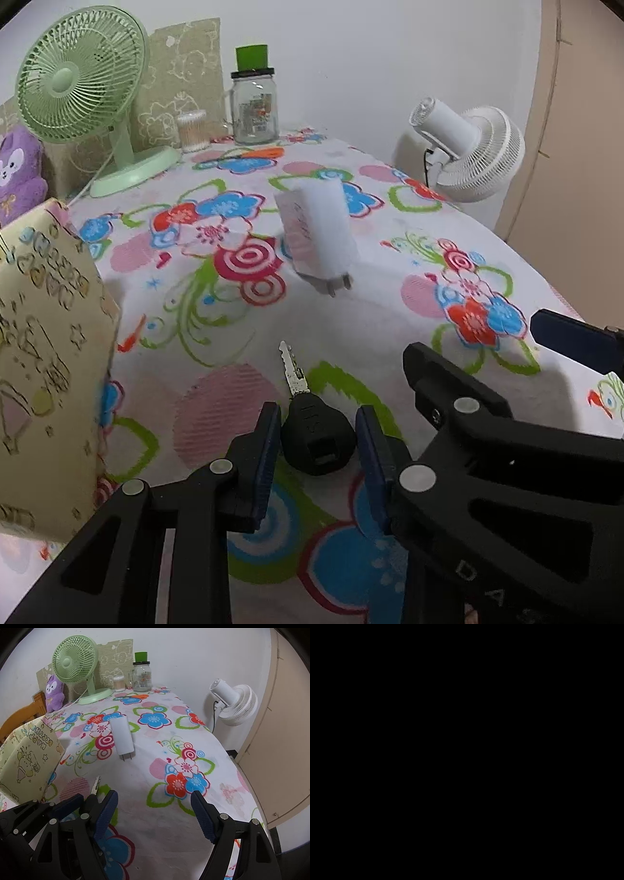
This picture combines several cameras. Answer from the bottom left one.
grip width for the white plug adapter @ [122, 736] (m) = 0.027
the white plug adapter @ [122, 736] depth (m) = 0.169
